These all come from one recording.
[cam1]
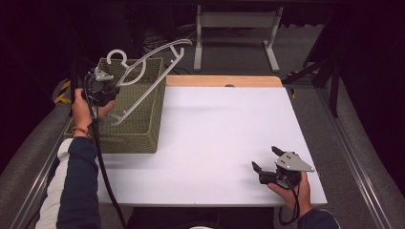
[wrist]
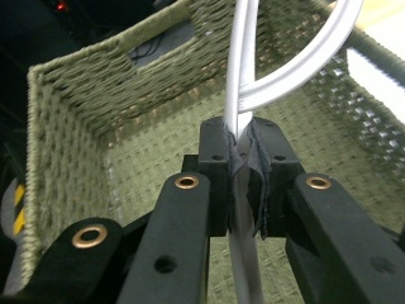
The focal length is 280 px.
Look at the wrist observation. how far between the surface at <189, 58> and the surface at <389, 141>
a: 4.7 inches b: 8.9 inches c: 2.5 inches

b

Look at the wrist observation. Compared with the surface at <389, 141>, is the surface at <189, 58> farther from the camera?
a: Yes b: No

a

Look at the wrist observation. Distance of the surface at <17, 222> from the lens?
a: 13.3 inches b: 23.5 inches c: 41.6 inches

c

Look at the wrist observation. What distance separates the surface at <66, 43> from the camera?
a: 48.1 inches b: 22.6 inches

a

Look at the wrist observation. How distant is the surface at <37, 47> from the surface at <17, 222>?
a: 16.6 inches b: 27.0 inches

b

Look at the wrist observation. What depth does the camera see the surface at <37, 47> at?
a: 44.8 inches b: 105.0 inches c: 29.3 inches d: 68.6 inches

a

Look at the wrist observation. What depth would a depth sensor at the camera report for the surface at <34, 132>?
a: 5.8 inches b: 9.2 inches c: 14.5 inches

b

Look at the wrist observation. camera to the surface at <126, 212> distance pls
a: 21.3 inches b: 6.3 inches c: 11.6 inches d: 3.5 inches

c

